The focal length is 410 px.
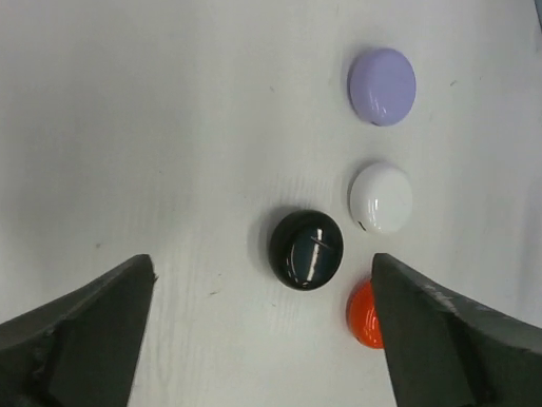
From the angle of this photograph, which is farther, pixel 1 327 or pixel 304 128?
pixel 304 128

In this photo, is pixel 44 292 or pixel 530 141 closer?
pixel 44 292

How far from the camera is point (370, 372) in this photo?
30.1 centimetres

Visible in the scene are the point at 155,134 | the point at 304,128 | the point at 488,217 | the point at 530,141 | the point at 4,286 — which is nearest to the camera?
the point at 4,286

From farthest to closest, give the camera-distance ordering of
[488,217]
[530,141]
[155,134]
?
1. [530,141]
2. [488,217]
3. [155,134]

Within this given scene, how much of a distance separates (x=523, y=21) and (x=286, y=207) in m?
0.290

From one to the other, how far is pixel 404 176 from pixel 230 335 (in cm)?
15.3

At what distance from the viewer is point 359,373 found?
0.969 ft

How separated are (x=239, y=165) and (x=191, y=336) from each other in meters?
0.099

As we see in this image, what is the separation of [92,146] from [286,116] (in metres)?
0.109

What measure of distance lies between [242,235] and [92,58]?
0.118 m

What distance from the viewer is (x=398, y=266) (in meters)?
0.128

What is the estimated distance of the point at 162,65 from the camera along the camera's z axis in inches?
8.06

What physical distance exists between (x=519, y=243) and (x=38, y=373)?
0.423m

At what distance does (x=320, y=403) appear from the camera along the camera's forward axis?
27.9cm

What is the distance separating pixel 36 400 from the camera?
72 mm

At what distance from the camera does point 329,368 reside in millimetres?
280

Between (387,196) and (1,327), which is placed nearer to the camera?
(1,327)

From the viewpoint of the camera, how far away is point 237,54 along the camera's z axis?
22.5 cm

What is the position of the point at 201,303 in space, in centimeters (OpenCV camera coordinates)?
(-3.8, 5.5, 22.7)

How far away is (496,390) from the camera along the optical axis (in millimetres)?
71

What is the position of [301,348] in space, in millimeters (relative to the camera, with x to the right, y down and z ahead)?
(19, 94, 265)

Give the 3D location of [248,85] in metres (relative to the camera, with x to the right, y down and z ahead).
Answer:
(-0.013, -0.065, 0.230)
